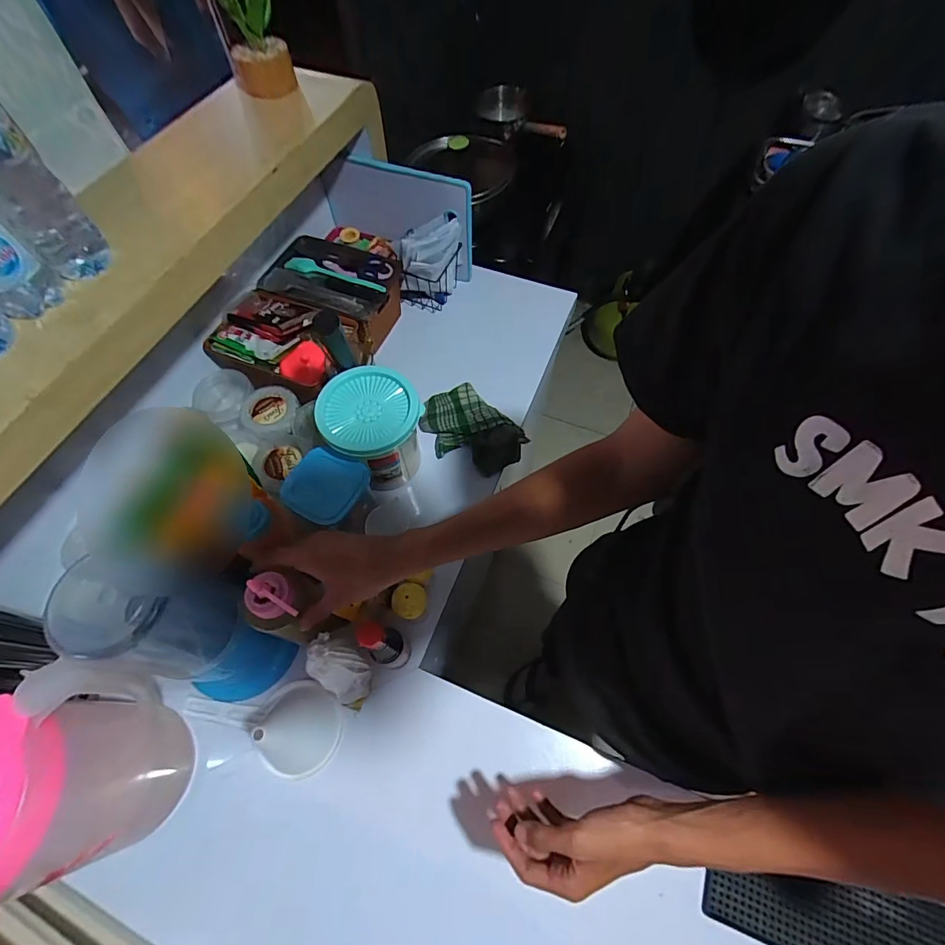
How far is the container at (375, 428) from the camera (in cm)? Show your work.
Edge pixels: (374, 365), (374, 490)
Actual size: about 18.1 cm
Size in pixels = 490 - 365 = 125 px
Focal length: about 450 px
Depth = focal length * actual size / size in pixels = 450 * 18.1 / 125 = 65.2 cm
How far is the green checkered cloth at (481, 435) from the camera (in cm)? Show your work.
Edge pixels: (428, 398), (508, 467)
Actual size: about 16.6 cm
Size in pixels = sqrt((508 - 428)^2 + (467 - 398)^2) = 106 px
Depth = focal length * actual size / size in pixels = 450 * 16.6 / 106 = 70.5 cm
